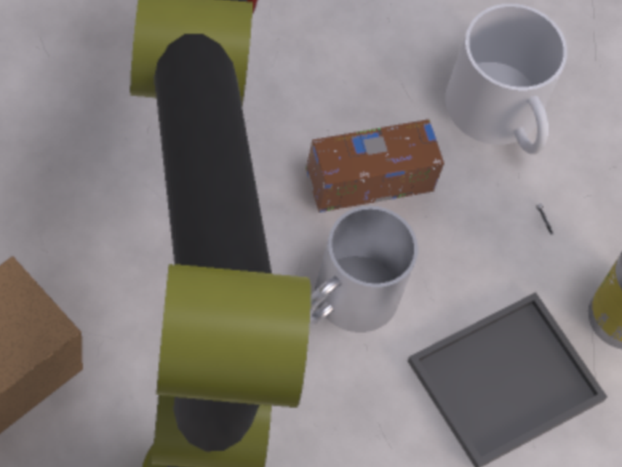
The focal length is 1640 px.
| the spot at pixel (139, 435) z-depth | 1.37 metres |
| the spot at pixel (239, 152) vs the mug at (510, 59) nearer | the spot at pixel (239, 152) |
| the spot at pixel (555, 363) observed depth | 1.44 metres |
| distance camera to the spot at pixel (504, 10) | 1.49 metres |
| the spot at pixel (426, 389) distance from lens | 1.42 metres |
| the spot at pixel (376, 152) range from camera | 1.45 metres |
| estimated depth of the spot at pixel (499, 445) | 1.40 metres |
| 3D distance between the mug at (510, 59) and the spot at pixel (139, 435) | 0.51 metres |
